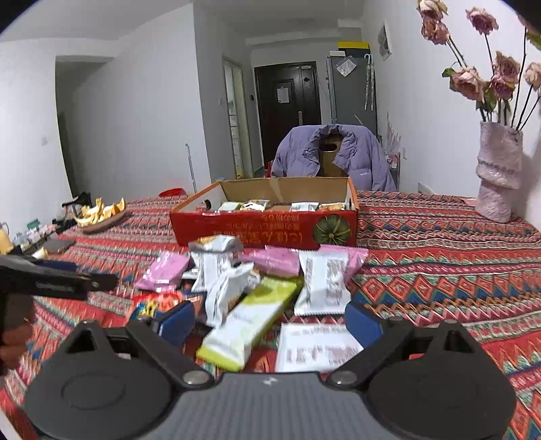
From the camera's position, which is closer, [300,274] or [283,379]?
[283,379]

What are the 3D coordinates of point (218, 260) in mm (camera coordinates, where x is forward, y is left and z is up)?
(332, 72, -21)

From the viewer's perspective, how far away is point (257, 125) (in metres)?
4.399

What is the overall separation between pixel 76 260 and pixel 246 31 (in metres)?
4.486

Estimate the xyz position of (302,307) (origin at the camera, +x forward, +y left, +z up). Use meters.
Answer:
(0.268, -0.033, -0.069)

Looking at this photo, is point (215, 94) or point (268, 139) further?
point (268, 139)

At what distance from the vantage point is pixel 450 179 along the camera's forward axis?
0.907 meters

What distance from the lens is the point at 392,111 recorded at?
1807mm

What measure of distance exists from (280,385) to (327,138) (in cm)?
129.5

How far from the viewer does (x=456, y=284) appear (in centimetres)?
27.5

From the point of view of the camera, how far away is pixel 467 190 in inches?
29.70

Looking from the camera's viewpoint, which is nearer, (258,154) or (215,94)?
(215,94)

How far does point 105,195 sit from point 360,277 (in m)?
4.181

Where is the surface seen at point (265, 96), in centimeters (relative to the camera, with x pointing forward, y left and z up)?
(419.0, 11.8, 279.3)

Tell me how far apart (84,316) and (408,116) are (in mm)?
1936

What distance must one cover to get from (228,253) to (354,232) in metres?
0.187

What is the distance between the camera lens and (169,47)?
6.956 ft

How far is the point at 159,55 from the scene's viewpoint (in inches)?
85.88

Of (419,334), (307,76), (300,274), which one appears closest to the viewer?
(419,334)

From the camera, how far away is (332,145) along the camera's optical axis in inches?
47.21

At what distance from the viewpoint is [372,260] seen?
1.162 feet

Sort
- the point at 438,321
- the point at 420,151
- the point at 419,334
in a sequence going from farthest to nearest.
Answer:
the point at 420,151 → the point at 438,321 → the point at 419,334

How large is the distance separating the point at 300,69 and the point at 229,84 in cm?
150.4
